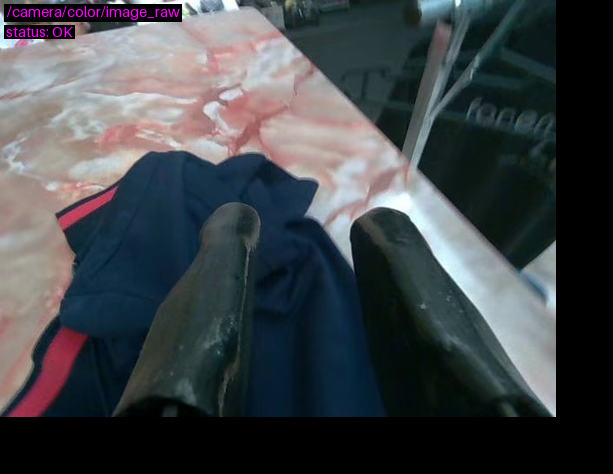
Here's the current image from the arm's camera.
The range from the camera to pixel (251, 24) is 53.8cm.
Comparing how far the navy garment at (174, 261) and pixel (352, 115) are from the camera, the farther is pixel (352, 115).
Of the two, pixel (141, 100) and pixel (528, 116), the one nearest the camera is pixel (141, 100).
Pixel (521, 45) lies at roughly 38.7cm from the camera.
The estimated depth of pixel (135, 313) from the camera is 15.1cm.
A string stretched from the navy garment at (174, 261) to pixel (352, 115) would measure 24.5cm.
